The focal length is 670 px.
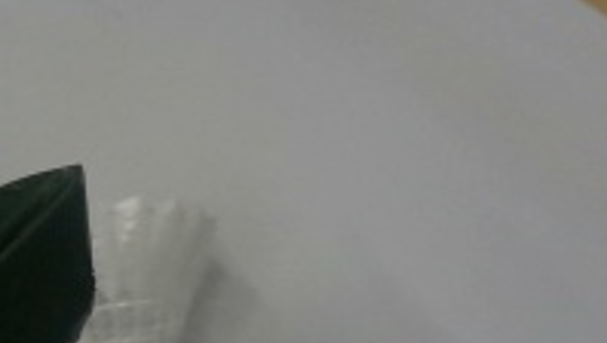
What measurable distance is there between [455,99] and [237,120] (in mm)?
120

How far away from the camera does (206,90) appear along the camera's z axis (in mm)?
339

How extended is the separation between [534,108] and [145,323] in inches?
9.75

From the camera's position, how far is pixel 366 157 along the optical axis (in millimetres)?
323

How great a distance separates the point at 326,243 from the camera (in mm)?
288

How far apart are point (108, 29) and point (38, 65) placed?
1.77 inches

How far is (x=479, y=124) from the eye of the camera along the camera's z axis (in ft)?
1.15

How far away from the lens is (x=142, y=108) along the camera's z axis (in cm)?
32.4

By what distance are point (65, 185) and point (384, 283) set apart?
0.21 m

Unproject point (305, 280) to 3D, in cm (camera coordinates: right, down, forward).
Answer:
(0.1, 4.4, 27.4)

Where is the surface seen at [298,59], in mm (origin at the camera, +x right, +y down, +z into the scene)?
(-2, -61, 364)

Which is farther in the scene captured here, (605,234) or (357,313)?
(605,234)

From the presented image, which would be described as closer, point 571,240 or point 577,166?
point 571,240

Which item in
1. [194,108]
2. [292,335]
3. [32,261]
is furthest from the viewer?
[194,108]

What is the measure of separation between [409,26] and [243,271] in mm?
200

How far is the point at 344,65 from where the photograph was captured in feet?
1.20

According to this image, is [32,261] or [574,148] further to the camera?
[574,148]

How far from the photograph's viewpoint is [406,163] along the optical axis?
325 mm

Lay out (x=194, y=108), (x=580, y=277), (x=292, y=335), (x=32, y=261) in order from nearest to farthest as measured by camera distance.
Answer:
(x=32, y=261) < (x=292, y=335) < (x=580, y=277) < (x=194, y=108)

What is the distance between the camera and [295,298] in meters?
0.27

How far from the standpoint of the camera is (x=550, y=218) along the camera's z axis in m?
0.31

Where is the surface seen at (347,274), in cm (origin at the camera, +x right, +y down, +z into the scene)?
(1.9, 4.3, 27.9)

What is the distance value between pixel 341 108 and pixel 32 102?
0.15 metres
